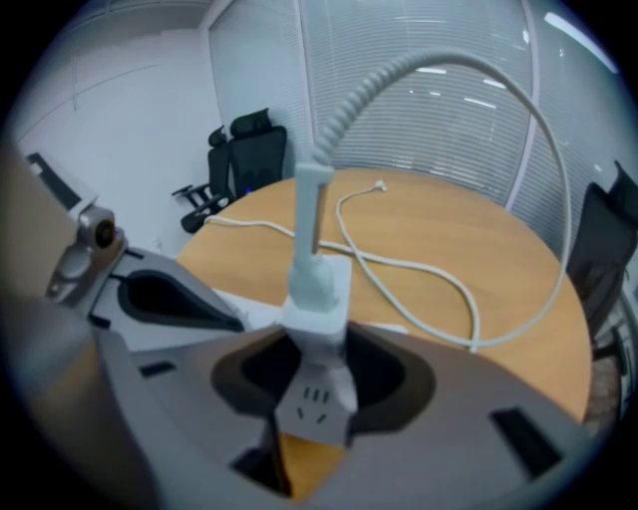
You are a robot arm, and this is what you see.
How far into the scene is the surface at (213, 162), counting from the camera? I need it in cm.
116.6
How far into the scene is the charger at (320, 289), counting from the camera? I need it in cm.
6.6
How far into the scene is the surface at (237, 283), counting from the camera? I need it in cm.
18.4
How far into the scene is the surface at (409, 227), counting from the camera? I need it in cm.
25.9
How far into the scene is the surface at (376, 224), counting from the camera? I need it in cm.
27.3
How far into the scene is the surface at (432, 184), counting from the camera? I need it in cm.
48.1
